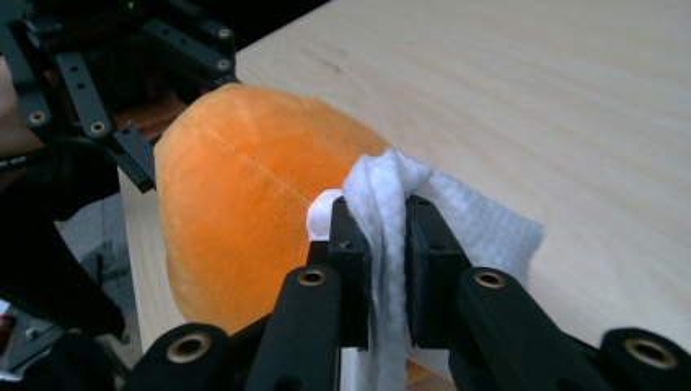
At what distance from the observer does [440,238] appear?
3.02 inches

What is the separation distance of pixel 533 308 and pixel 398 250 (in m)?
0.032

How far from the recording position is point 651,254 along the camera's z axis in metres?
0.178

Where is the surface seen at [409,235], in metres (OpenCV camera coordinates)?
(0.015, 0.010, 0.085)

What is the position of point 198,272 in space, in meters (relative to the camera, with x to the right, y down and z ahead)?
(-0.046, 0.024, 0.111)

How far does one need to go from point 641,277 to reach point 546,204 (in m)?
0.059

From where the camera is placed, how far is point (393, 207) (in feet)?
0.286

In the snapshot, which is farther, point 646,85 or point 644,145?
point 646,85

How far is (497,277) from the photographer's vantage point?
0.068 meters

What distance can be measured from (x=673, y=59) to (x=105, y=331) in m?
0.656

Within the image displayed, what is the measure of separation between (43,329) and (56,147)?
55.56 inches

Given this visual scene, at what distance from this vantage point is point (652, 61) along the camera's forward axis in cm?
26.8

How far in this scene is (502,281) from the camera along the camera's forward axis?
0.218ft

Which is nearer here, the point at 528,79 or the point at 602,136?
the point at 602,136

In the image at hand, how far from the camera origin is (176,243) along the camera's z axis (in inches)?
4.94

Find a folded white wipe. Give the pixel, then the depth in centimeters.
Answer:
(391, 202), 8.7 centimeters

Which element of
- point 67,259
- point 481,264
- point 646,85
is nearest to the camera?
point 481,264

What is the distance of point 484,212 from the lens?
109mm
